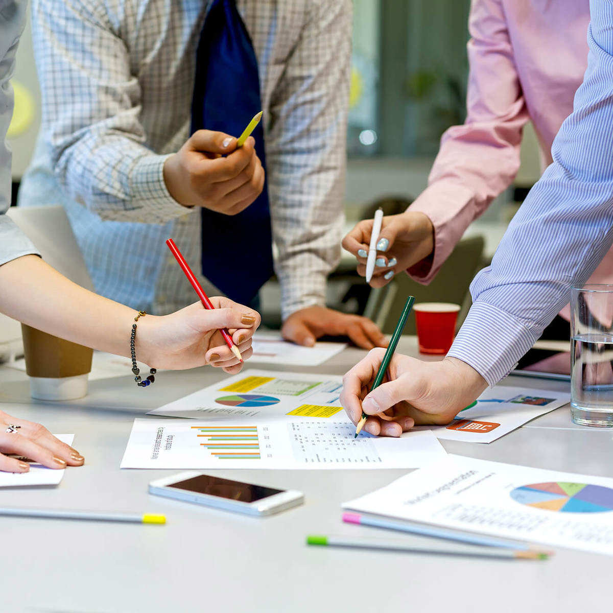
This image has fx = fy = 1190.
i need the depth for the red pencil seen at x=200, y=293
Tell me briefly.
Close to 1157 millimeters.
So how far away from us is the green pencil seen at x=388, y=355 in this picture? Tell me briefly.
The depth is 1102 millimeters.
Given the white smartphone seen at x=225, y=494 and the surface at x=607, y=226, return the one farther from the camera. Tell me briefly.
I think the surface at x=607, y=226.
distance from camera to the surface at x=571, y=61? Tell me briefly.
Looks like 1405 millimeters.
